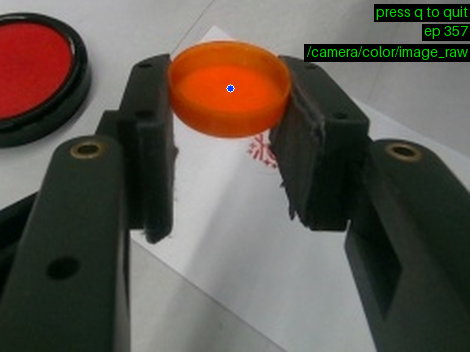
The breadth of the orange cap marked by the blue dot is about 2.5 centimeters.
